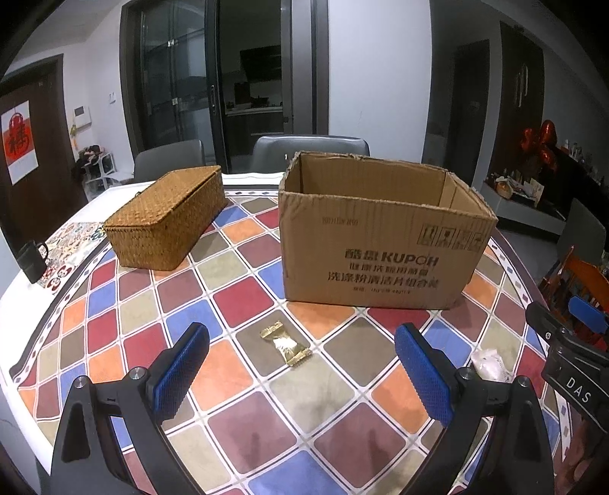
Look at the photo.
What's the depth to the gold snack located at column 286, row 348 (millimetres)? ~237 millimetres
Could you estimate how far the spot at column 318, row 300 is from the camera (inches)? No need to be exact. ~11 inches
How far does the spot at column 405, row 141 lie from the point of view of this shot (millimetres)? ~1175 millimetres
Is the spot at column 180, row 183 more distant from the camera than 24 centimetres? yes
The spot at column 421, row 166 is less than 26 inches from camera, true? yes
